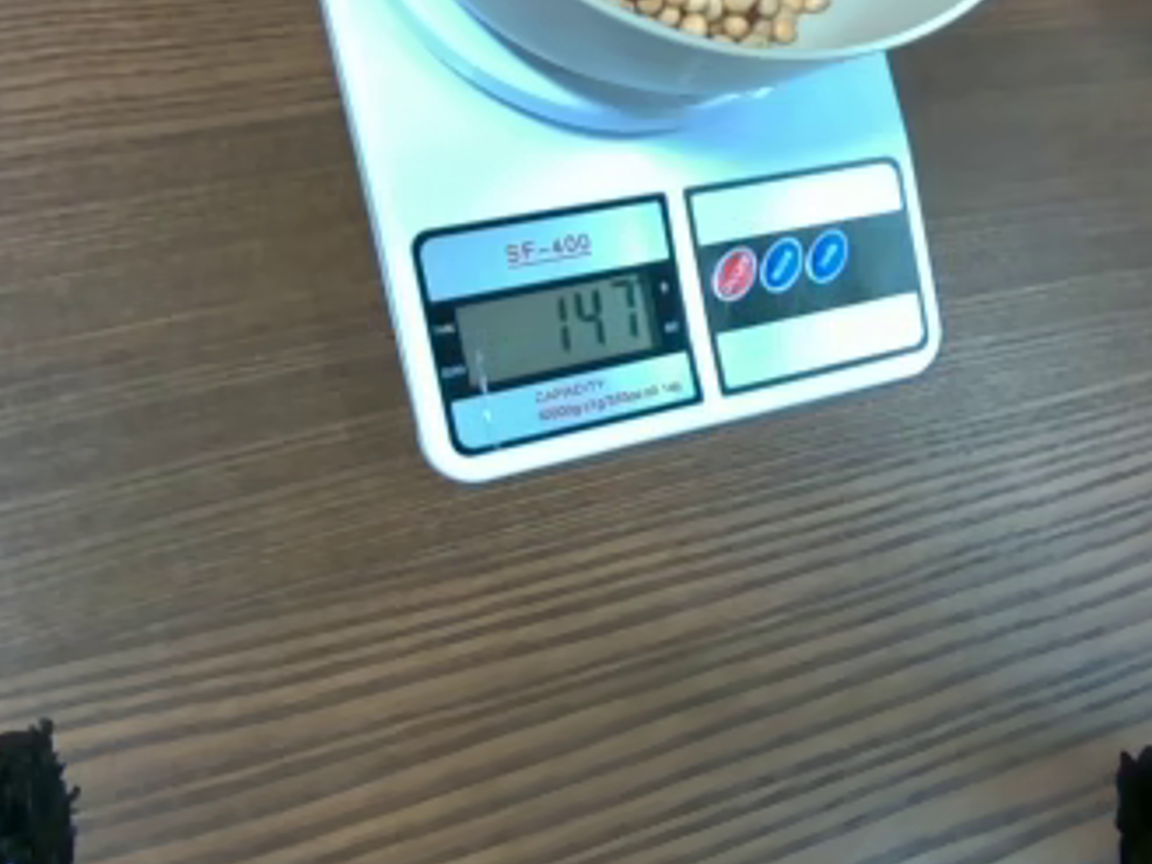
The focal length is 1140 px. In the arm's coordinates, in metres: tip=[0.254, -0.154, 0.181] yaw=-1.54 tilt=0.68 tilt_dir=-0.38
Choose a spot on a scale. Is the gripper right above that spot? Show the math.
Scale: pixel (656, 260)
Where the gripper would land: (376, 652)
Offset right in the picture ≈ 0.064 m
Offset up in the picture ≈ 0.100 m
Picture right, in the arm's axes = (cos(yaw), sin(yaw)) = (cos(-1.54), sin(-1.54)) = (0.031, -1.000)
Picture up, in the arm's axes = (-sin(yaw), cos(yaw)) = (1.000, 0.031)
Move = offset right × picture right + offset up × picture up = 0.064 × (0.031, -1.000) + 0.100 × (1.000, 0.031) = (0.102, -0.061) m
Goal = tip + move = (0.254, -0.154) + (0.102, -0.061) = (0.356, -0.215) m
Length of the move = √(0.102² + (-0.061)²) = 0.119 m
Lined up (within 0.02 m)? 0.119 ≥ 0.02, so no
